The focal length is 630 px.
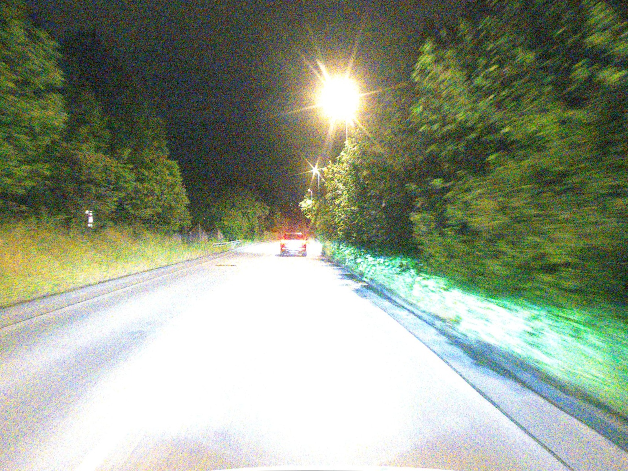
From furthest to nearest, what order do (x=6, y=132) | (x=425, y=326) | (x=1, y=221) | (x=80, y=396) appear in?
(x=1, y=221) > (x=6, y=132) > (x=425, y=326) > (x=80, y=396)

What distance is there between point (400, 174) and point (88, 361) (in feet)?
32.9

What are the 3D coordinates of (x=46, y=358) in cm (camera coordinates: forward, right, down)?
(791, -334, 147)

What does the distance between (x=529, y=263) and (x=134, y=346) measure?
5.45m

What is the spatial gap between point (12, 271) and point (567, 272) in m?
11.8

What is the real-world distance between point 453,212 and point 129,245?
768 inches

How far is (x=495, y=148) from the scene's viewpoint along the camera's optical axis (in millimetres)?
10325

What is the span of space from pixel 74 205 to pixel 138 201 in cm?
862

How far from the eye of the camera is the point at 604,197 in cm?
657

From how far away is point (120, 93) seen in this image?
27508mm

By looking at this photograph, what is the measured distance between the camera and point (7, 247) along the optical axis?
16.1 meters

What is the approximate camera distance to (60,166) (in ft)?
66.0

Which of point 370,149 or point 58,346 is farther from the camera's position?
point 370,149

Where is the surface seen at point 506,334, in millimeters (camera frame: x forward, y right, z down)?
(7031, 2131, 1046)

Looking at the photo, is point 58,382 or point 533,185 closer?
point 58,382

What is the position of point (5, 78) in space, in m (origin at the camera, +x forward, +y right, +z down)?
(12.61, -6.18, -2.99)

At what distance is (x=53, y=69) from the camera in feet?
46.8

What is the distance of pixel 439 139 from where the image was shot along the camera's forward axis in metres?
11.1

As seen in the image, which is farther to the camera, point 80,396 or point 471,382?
point 471,382

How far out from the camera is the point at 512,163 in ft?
27.1

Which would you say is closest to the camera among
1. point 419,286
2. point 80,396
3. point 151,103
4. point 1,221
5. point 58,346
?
point 80,396

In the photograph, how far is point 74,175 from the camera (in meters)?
20.6

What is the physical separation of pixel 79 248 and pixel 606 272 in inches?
713
